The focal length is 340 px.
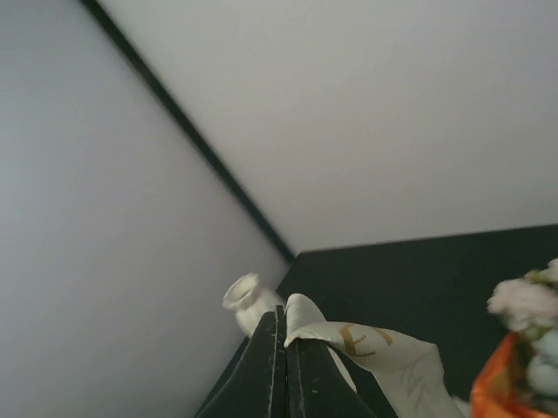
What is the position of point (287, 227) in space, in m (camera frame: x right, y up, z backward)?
(0.035, -0.053, -1.026)

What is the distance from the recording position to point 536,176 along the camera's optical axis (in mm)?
567

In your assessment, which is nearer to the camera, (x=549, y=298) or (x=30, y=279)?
(x=549, y=298)

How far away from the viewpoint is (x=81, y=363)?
689 millimetres

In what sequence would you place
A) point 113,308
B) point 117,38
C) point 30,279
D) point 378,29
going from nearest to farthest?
point 378,29, point 30,279, point 113,308, point 117,38

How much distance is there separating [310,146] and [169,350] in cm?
58.5

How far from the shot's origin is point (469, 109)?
555 mm

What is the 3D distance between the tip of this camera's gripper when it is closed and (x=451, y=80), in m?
0.58

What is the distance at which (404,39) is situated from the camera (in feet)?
1.77

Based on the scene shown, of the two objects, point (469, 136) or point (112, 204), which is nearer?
point (469, 136)

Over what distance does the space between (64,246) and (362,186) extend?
2.144 ft

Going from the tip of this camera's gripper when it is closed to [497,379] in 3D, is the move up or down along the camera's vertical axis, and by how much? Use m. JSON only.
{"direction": "down", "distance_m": 0.157}

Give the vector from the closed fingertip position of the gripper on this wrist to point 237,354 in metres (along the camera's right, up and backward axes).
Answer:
(-0.102, -0.345, -0.793)

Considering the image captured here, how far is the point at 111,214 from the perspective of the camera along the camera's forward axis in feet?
2.54

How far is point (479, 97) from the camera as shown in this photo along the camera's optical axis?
538 millimetres

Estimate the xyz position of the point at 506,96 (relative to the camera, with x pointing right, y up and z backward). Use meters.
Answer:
(0.354, 0.175, -0.517)

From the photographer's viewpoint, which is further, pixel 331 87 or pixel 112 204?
pixel 112 204

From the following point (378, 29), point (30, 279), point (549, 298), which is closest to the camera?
point (549, 298)

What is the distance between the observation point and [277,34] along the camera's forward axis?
644 mm

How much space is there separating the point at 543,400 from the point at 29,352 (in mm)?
801

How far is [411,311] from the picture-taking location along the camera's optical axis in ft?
2.07

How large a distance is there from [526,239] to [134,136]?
0.86 m

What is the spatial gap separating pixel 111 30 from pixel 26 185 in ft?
1.44

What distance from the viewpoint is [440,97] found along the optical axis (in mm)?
567

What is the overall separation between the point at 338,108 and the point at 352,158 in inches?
4.57

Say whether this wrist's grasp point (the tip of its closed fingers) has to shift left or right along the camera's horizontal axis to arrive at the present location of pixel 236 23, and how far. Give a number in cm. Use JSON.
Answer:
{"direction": "left", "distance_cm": 8.0}

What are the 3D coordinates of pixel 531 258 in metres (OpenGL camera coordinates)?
(0.433, -0.081, -0.570)
